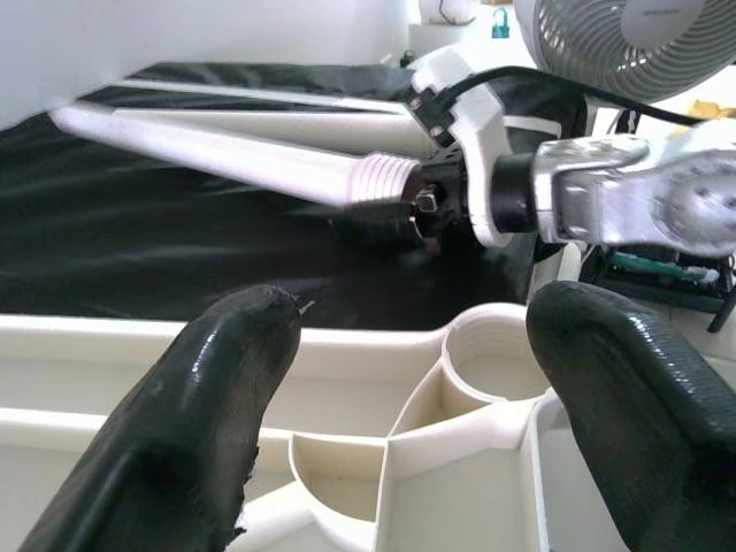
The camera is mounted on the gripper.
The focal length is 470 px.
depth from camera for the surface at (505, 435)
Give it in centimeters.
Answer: 19.9 cm or so.
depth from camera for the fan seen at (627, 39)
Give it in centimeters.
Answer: 42.7 cm or so.
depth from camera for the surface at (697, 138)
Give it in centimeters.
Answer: 21.6 cm or so.
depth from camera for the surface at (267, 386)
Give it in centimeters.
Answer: 8.6 cm or so.
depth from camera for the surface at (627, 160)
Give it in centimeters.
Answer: 22.9 cm or so.
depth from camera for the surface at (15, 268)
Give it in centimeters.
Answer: 40.9 cm or so.
